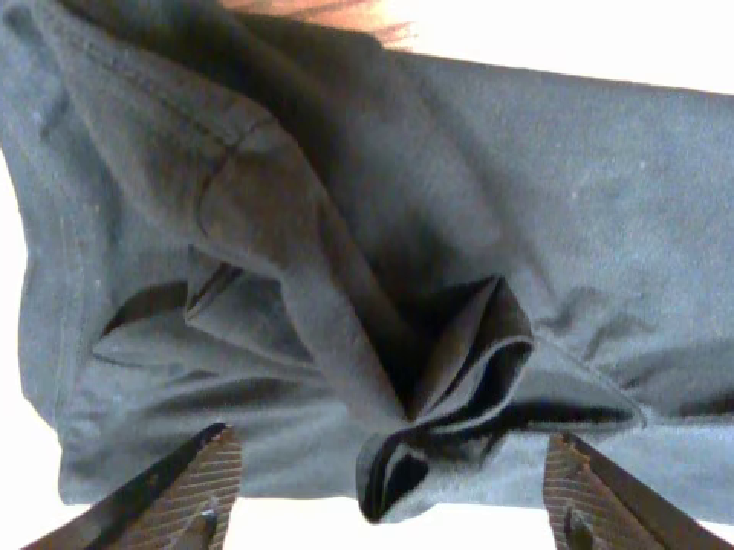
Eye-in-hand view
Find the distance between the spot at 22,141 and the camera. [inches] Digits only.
7
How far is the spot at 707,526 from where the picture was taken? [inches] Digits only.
10
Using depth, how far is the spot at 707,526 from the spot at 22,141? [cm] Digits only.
36
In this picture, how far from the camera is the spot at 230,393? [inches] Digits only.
9
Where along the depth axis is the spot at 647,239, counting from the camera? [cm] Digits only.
18
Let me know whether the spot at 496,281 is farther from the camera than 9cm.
Yes.
